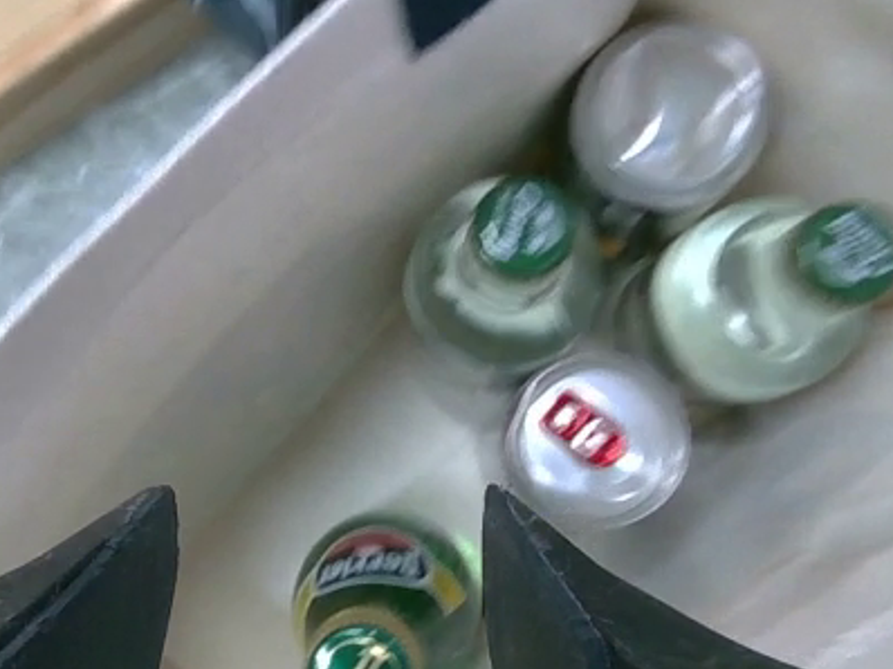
**Should a planner that only sees the left half of the picture be able to grasp the bag at (x=216, y=349)?**
yes

**Would the NumPy slice img[:, :img.shape[1] // 2] include the part of the bag at (x=216, y=349)?**
yes

